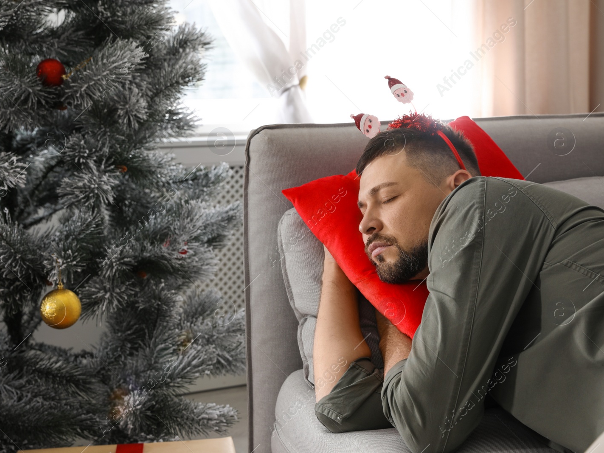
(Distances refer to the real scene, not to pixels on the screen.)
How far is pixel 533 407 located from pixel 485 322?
0.15 metres

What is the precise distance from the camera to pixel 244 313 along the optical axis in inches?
59.7

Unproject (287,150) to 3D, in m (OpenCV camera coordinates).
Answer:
(-0.03, -0.18, 1.20)

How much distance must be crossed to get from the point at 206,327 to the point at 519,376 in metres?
0.88

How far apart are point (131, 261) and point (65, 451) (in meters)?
0.43

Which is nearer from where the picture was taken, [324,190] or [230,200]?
[324,190]

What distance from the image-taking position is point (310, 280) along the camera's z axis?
1.08m

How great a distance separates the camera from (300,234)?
1.12 meters

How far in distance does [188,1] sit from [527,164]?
1.46 m

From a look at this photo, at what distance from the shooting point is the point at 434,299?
74cm

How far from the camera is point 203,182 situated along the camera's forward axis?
1417 mm

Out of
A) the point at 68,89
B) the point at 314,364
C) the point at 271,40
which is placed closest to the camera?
the point at 314,364

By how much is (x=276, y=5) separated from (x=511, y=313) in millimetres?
1646

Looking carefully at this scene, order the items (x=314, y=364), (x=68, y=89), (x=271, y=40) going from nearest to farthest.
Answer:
1. (x=314, y=364)
2. (x=68, y=89)
3. (x=271, y=40)

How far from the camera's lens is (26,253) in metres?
1.15

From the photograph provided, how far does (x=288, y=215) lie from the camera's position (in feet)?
3.77

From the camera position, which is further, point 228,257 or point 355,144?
point 228,257

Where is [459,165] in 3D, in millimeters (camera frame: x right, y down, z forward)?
(311, -120, 1009)

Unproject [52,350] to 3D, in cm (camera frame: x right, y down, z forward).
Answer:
(-68, 34, 142)

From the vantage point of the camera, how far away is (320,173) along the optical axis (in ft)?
3.97

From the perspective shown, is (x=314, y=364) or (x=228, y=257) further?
(x=228, y=257)

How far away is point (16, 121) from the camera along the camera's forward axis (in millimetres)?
1153

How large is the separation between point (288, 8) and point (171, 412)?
1.50 meters
